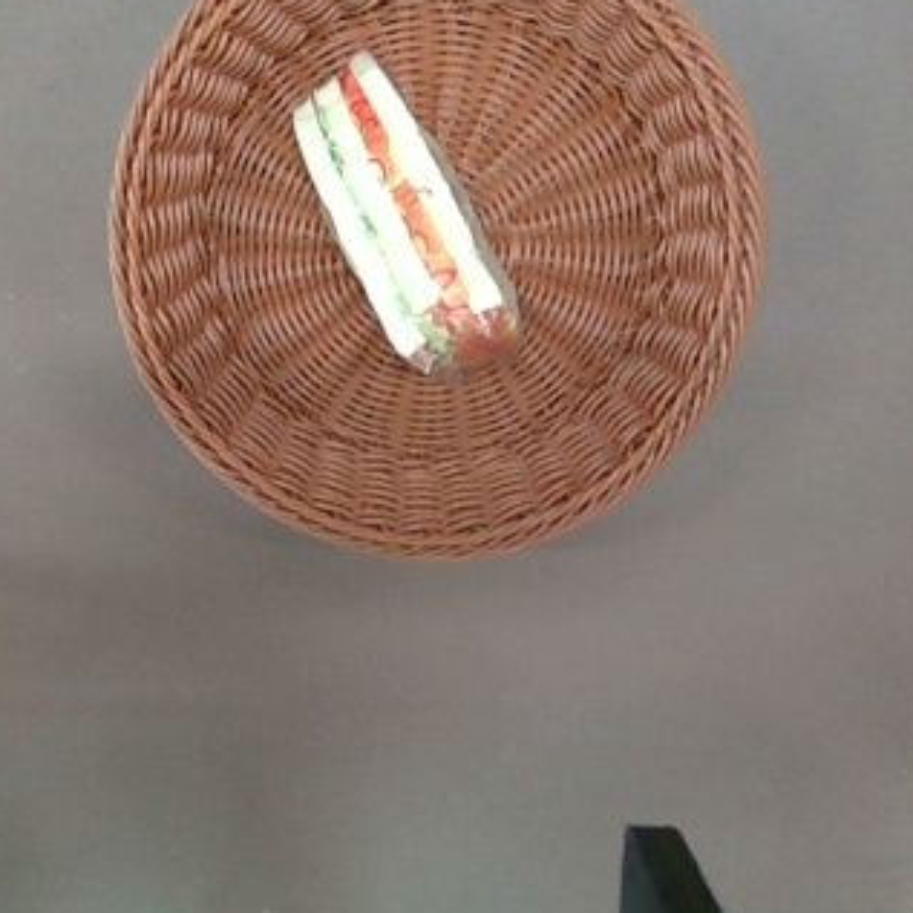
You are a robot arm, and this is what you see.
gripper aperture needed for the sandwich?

5.4 centimeters

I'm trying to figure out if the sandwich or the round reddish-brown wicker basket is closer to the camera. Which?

the sandwich

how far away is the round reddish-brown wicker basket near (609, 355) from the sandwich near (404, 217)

14.9 centimeters

